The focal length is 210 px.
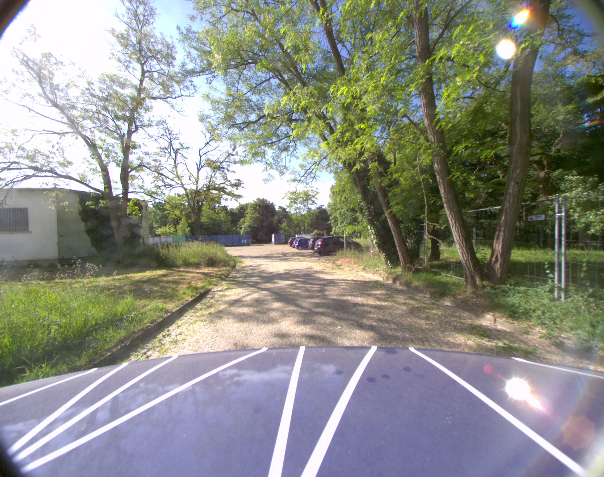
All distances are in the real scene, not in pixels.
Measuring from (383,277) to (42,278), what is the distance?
14957 mm

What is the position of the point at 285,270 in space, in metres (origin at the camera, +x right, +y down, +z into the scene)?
(-0.94, 1.56, 11.29)

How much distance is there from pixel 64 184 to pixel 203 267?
7.48 meters

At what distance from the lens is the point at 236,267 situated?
13.7m

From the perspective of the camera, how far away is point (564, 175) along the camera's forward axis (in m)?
19.1

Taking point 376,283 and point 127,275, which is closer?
point 376,283

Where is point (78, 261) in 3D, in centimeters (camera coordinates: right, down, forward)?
(-1427, 131, 1349)

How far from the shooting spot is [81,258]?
13.7 m

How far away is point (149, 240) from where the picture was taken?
71.3 feet

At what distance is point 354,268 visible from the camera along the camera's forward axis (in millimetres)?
10370

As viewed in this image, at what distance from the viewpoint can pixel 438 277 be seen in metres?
6.40

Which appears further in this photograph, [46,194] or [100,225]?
[100,225]

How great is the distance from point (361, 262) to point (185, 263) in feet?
33.3

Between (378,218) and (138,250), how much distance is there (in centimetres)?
1416

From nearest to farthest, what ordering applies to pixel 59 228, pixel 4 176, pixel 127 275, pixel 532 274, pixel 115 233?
1. pixel 532 274
2. pixel 127 275
3. pixel 4 176
4. pixel 59 228
5. pixel 115 233

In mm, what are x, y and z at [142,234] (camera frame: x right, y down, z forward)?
(-15606, -620, 20559)

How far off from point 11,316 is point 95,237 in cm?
1533

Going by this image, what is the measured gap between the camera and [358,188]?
8381 mm

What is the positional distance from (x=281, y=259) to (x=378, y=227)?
33.0ft

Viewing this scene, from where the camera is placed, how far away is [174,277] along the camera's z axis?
29.6 feet

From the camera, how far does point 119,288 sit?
23.3ft

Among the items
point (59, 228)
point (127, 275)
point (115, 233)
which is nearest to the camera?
point (127, 275)
